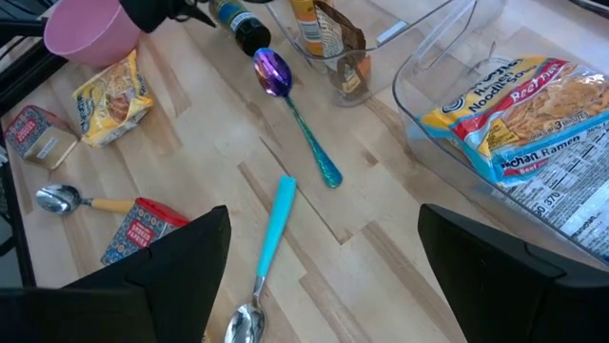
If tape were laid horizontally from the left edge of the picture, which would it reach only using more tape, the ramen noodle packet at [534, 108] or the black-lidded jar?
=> The ramen noodle packet.
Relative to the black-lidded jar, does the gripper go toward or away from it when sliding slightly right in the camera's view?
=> Away from.
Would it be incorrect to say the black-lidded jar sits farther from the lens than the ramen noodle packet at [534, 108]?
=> No.
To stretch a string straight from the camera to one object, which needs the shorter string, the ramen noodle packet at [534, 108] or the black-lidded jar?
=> The ramen noodle packet.
